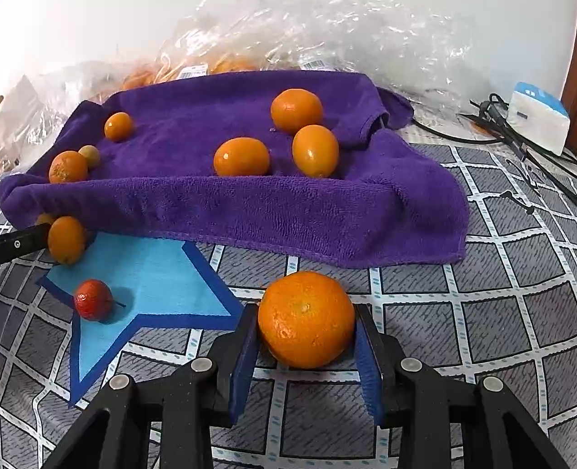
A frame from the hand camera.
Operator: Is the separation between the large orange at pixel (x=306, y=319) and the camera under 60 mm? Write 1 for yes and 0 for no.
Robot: 0
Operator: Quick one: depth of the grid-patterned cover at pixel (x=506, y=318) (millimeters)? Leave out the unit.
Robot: 107
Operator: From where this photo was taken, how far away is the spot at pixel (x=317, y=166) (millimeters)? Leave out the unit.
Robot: 168
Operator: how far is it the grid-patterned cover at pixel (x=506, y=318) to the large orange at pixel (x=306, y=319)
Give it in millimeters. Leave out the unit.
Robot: 106
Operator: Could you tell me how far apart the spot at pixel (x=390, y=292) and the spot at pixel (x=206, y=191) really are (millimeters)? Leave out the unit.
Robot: 105
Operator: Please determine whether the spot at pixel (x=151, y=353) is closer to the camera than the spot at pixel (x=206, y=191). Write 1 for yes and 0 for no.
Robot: 1
